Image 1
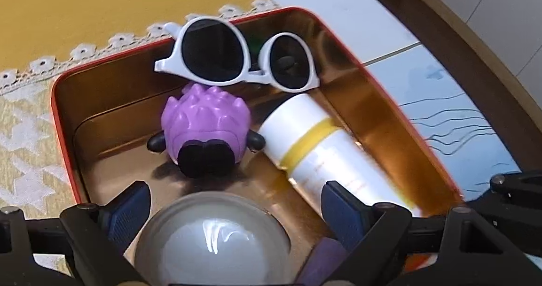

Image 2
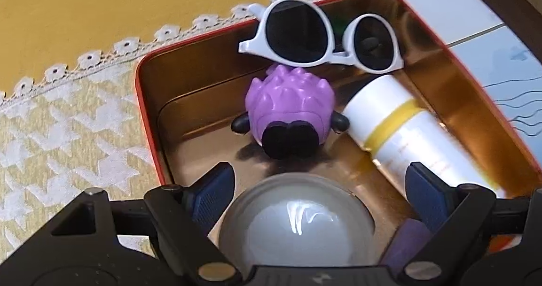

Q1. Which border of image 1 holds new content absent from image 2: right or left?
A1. Right

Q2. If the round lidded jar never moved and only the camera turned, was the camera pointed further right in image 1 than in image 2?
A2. Yes

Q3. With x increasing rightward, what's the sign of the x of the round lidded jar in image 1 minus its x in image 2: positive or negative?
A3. Negative

